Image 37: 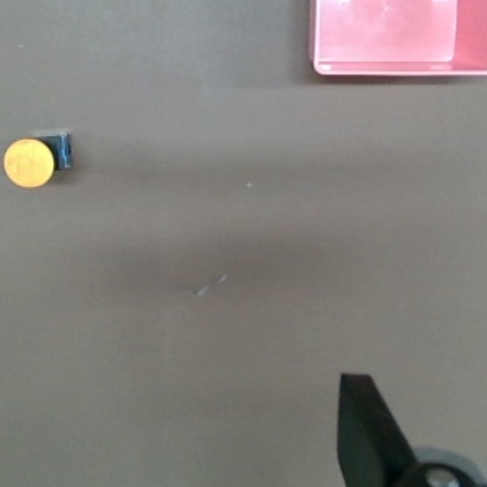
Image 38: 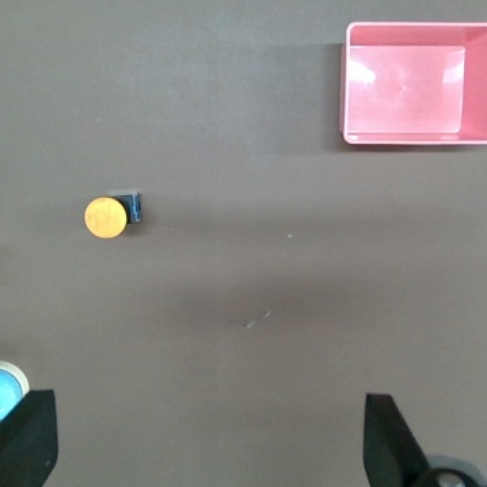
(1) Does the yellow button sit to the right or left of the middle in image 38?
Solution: Left.
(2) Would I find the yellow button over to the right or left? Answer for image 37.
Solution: Left.
